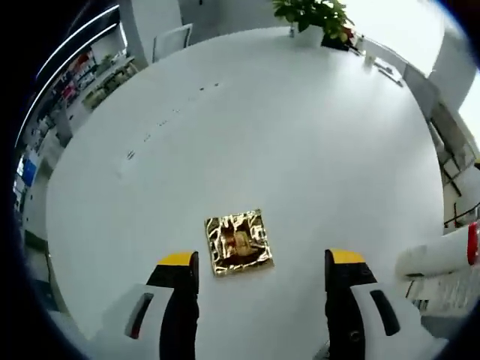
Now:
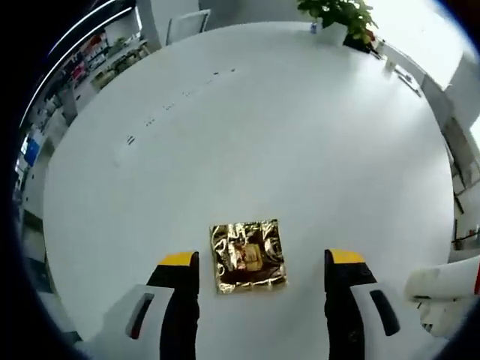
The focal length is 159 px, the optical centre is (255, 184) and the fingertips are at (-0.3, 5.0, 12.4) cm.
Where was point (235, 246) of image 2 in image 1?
[226, 234]
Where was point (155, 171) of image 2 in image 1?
[155, 179]
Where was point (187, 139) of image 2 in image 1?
[182, 150]
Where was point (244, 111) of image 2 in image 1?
[230, 120]
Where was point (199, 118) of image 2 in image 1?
[191, 131]
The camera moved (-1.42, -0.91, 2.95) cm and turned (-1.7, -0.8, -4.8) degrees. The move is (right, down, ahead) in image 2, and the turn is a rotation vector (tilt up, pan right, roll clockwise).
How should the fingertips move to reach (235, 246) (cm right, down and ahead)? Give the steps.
In image 1: (226, 234)
Lens distortion: small
Without the rotation = (226, 234) rotated by (1.7, 0.8, 4.8) degrees = (225, 226)
Shift in y = 226 - 246 = -20 px
Pixels from centre = 226 - 184 = 42 px
Depth = (focal length × move down - pixels from centre × move ahead) / shift = (159 × (-0.91) - 42 × 2.95) / (-20) = (-144.69 - 123.9) / (-20) = -268.59 / (-20) = 13.4 cm
Right of the camera ≈ -1.8 cm
Down from the camera ≈ 5.6 cm
Offset = (right, down, depth) - fingertips = (-1.8, 5.6, 13.4) - (-0.3, 5.0, 12.4) = (-1.5, 0.6, 1.0) cm
Is that point where the fingertips would close? maybe
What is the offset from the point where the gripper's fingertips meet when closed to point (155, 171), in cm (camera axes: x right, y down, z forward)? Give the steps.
In image 1: (155, 179)
Lens distortion: too large to triangulate
Depth by eye ≈ 16.2 cm
Right of the camera ≈ -11.8 cm
Down from the camera ≈ -1.5 cm
Offset = (right, down, depth) - fingertips = (-11.8, -1.5, 16.2) - (-0.3, 5.0, 12.4) = (-11.5, -6.5, 3.8) cm
Is that point where the fingertips would close? no
